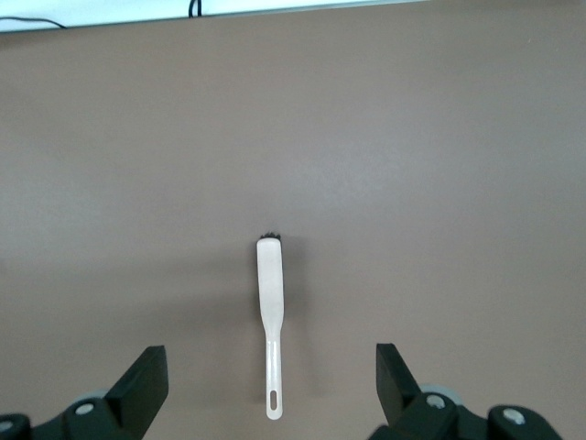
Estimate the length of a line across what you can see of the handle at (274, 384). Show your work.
Physical size ≈ 13.2 cm
Edges: (274, 338), (274, 419)
Size in pixels = 419 − 338 = 81 px
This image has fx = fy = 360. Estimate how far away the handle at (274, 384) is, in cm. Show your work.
Depth = focal length × physical size ÷ size in pixels = 360 × 13.2 ÷ 81 = 58.7 cm
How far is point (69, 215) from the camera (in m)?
0.614
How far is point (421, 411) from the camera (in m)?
0.101
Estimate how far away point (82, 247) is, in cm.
61.6
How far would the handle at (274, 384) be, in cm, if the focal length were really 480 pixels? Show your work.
Depth = focal length × physical size ÷ size in pixels = 480 × 13.2 ÷ 81 = 78.2 cm
